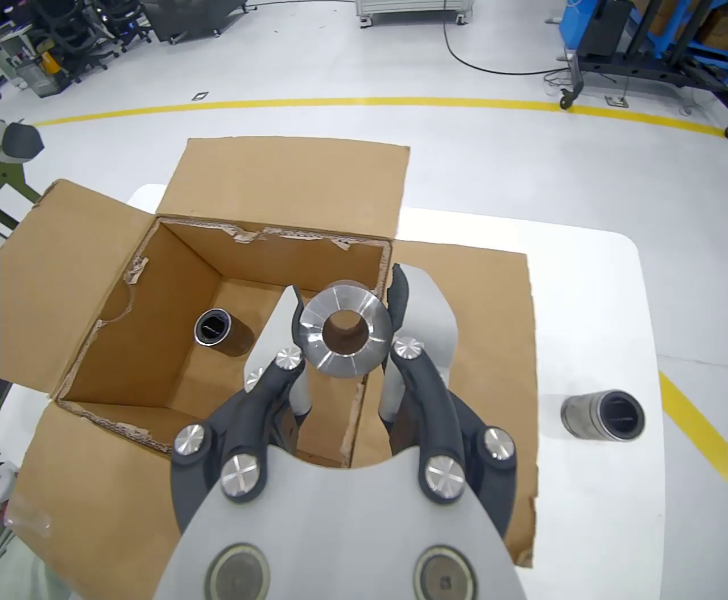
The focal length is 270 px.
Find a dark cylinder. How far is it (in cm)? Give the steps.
Position in the image: (218, 330)
Edge pixels: (217, 350), (231, 315)
Size in pixels = √((231 - 217)² + (350 - 315)²) = 38 px
True size ≈ 4.9 cm
Distance from the camera = focal length · true size / size in pixels = 270 · 4.9 / 38 = 34.8 cm
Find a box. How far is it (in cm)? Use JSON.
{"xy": [104, 286], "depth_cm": 29.4}
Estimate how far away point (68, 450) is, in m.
0.220
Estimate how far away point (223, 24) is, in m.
2.932
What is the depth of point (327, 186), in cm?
29.8
